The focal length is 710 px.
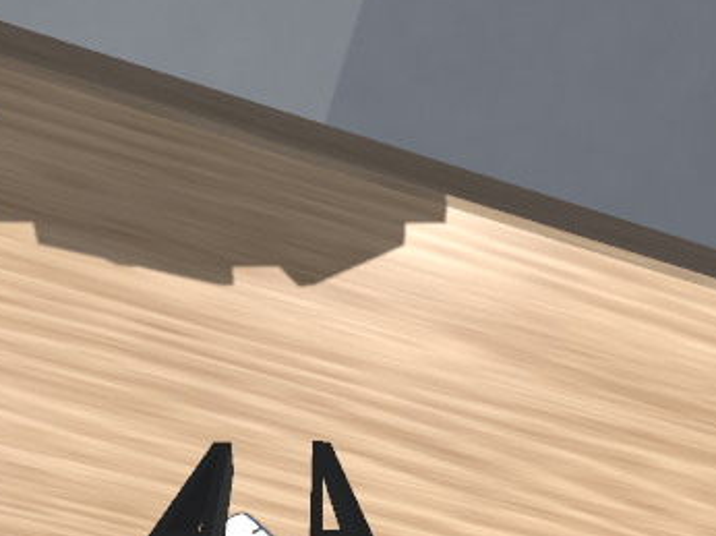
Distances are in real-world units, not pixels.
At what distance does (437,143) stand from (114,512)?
65.1cm

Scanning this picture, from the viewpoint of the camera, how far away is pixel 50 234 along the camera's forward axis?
0.160 m

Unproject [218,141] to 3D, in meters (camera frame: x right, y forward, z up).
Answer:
(-0.030, 0.151, 0.027)

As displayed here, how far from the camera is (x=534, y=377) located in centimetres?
17.9

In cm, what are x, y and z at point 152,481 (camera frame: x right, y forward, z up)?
(-5.8, 19.2, -6.0)

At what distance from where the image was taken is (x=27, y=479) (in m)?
0.191

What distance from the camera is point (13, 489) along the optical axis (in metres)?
0.193

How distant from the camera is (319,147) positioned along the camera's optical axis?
16.0cm

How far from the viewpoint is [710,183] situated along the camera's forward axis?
2.698 ft

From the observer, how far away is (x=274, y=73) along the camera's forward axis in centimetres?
75.7

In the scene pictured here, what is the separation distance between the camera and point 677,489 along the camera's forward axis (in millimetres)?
196

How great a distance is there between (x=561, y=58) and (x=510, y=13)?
7.3 cm

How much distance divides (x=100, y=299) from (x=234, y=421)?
1.86 inches

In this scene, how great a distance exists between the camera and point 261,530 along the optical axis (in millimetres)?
200

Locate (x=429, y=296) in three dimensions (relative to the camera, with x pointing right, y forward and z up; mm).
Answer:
(17, 169, -7)
